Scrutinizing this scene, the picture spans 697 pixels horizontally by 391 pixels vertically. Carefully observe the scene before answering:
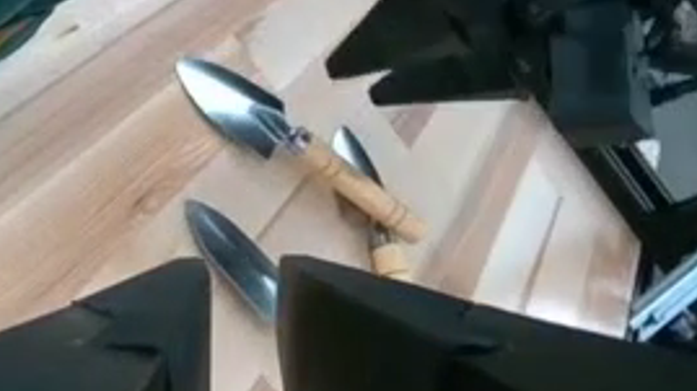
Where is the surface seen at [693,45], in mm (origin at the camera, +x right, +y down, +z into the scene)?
(140, -63, 382)

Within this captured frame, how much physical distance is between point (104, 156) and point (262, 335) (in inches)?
4.52

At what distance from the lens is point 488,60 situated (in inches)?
15.81

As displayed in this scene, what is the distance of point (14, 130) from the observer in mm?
341

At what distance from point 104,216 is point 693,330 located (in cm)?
62.5

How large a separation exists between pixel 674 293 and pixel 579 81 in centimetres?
39.7

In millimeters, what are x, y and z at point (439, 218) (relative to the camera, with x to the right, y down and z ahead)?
(55, 14, 572)

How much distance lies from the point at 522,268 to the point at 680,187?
0.778 feet

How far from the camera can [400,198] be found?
54.8 cm

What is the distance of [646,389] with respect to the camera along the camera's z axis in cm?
5.9

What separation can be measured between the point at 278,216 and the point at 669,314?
408 mm

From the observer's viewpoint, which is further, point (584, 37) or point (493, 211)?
point (493, 211)

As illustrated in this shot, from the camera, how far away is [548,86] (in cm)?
39.3

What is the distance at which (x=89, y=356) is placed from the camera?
59 mm

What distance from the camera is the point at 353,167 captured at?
51.4cm

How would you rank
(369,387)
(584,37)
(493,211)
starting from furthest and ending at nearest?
(493,211)
(584,37)
(369,387)

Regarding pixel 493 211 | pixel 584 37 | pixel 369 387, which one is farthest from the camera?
pixel 493 211

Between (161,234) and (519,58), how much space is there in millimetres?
179

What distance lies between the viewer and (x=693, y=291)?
734mm

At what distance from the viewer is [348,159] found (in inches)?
20.35

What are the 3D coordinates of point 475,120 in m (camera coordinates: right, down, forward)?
(0.092, -0.058, 0.669)
